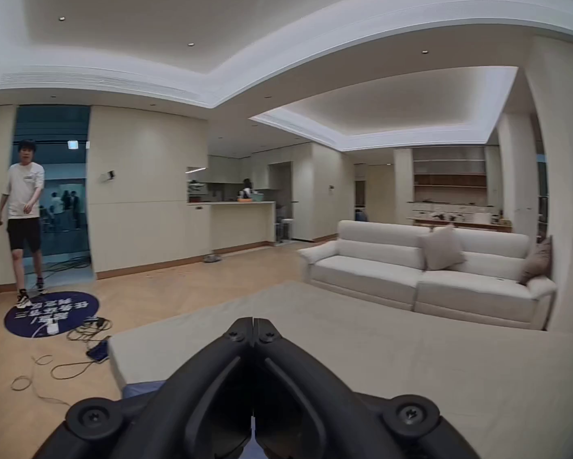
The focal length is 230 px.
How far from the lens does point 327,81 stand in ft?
7.51

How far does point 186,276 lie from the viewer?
9.427 ft

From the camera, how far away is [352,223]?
2.88 m

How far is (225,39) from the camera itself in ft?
5.93

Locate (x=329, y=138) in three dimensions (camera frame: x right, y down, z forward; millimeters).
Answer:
(1152, -2290, 5540)

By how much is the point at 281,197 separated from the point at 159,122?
407.6 centimetres

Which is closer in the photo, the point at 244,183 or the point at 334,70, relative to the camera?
the point at 334,70

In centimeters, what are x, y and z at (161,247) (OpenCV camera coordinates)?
(-182.6, 27.5, 304.8)

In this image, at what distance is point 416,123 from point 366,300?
407.4 centimetres

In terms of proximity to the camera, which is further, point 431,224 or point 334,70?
point 431,224

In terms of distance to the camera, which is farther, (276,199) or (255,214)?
(276,199)

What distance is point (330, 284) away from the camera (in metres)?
2.40

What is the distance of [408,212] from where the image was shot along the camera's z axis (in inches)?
212.23

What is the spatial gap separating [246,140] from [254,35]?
125.78 inches

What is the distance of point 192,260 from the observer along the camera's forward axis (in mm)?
3482

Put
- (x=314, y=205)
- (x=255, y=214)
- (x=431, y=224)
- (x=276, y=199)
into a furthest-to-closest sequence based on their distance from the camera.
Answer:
(x=276, y=199)
(x=314, y=205)
(x=255, y=214)
(x=431, y=224)

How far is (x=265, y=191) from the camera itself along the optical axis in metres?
6.47

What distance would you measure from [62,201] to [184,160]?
2.93 meters

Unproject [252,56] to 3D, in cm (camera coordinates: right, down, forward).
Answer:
(-31.6, -198.6, 214.3)

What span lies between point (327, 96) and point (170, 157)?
2.64 meters

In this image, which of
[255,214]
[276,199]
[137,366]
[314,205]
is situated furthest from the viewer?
[276,199]

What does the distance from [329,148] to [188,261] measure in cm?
449.8

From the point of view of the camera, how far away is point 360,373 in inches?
24.80
